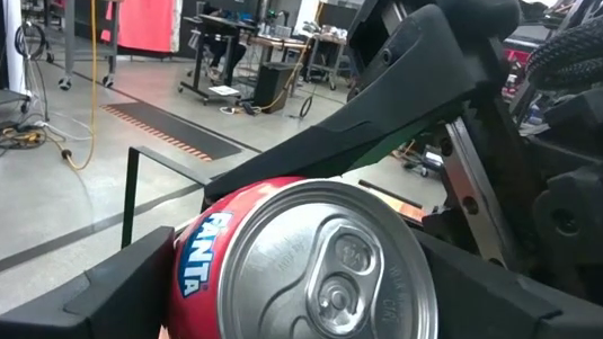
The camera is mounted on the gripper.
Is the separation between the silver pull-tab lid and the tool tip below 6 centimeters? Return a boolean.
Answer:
True
